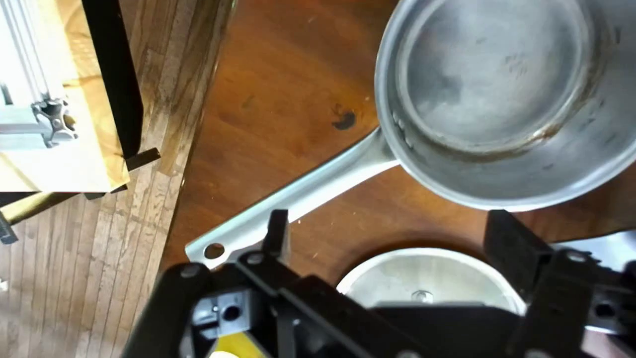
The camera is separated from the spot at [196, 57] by 1.075 m.
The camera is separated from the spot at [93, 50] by 0.327 m.
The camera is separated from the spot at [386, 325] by 0.077 m.
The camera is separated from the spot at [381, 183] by 0.316 m.
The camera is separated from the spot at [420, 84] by 0.270 m.
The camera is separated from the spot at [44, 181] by 0.347 m.
